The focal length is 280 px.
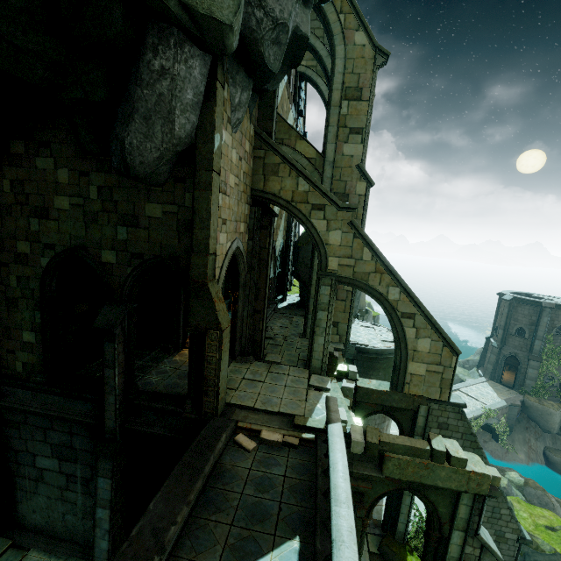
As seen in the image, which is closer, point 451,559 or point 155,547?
point 155,547

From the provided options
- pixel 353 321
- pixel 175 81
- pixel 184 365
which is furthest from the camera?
pixel 353 321

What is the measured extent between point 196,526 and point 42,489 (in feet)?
32.6

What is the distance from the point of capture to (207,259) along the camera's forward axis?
8562mm

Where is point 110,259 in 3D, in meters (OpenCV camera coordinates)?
(-5.56, -0.70, 9.19)

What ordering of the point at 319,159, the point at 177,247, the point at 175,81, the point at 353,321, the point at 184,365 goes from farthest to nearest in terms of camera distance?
the point at 353,321
the point at 319,159
the point at 184,365
the point at 177,247
the point at 175,81

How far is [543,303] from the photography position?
2789 centimetres

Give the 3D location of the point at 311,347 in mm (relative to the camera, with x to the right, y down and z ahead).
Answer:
(1403, 3024, 12648)

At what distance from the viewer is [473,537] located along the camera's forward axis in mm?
8758

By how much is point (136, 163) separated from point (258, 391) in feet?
28.6

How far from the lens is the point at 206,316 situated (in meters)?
8.75

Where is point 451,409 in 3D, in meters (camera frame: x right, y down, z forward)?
(7.46, 5.63, 12.22)

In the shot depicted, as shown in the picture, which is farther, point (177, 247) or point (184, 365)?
point (184, 365)

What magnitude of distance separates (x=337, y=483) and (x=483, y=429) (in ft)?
109

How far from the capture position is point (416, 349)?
12.0 meters

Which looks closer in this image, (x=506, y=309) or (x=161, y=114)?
(x=161, y=114)

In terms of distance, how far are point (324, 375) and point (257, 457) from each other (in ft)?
19.0

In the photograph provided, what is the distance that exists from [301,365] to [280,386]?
215cm

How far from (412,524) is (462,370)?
93.2 ft

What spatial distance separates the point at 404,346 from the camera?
478 inches

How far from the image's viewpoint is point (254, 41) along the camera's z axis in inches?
311

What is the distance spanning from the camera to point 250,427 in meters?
8.96

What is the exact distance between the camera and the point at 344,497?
4895 mm
